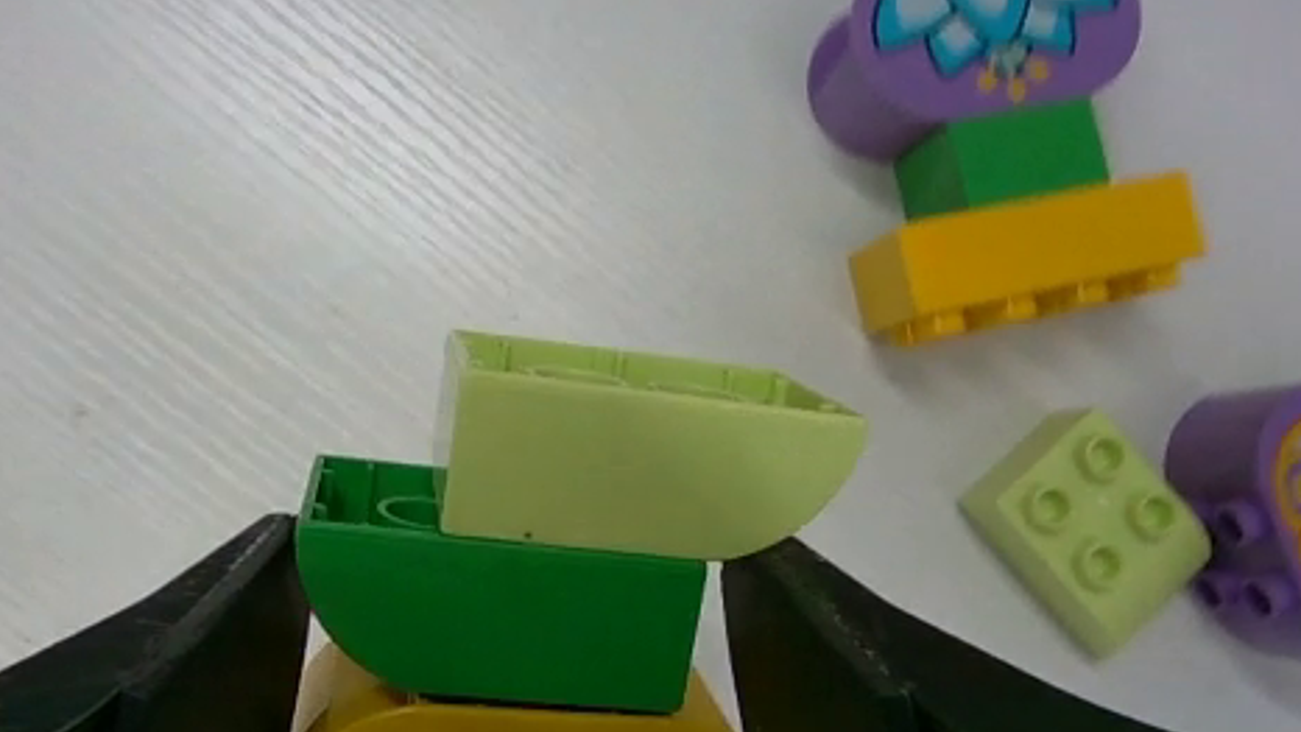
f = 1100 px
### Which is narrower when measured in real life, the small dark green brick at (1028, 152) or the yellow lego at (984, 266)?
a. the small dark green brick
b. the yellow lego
a.

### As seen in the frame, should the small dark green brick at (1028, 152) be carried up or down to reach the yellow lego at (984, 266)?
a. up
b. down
b.

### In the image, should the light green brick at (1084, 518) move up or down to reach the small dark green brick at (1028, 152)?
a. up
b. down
a.

